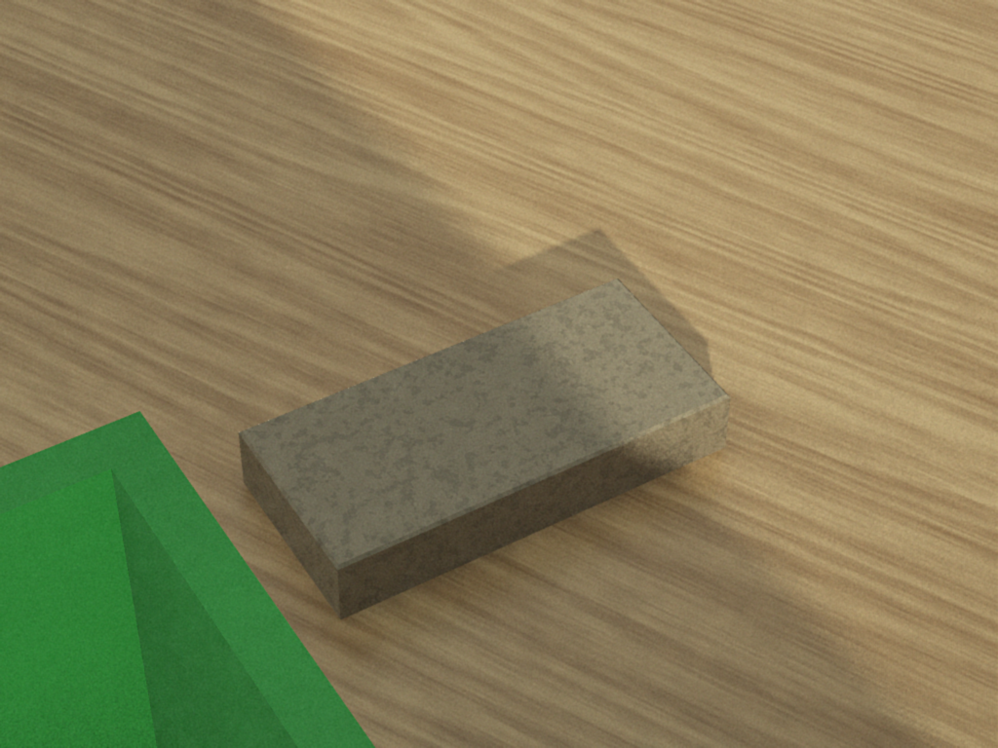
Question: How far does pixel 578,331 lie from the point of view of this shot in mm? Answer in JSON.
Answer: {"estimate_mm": 596}

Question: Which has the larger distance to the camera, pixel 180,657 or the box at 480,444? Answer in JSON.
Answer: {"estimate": "box at 480,444"}

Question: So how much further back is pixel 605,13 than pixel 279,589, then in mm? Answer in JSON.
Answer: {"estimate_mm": 173}

